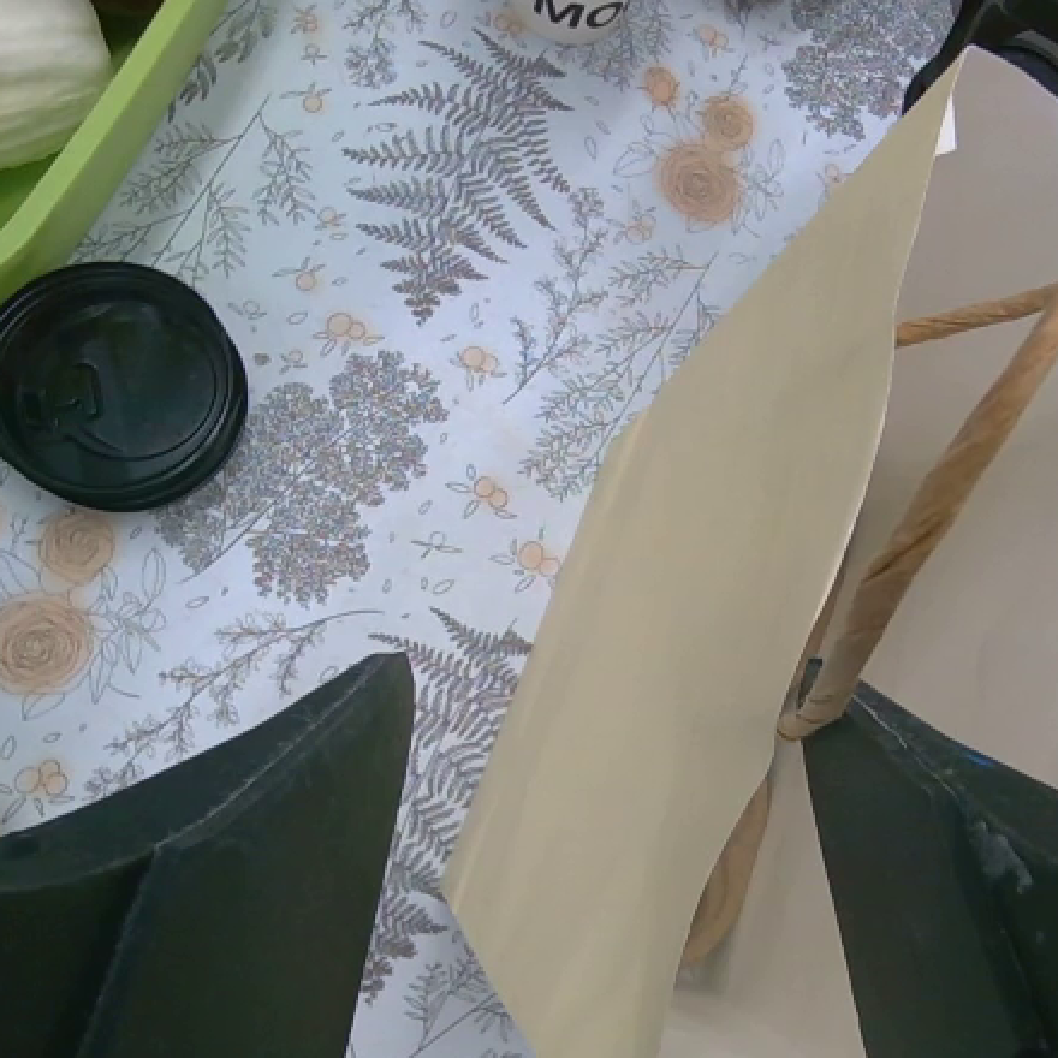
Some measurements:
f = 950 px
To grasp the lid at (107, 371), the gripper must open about 9.1 cm.
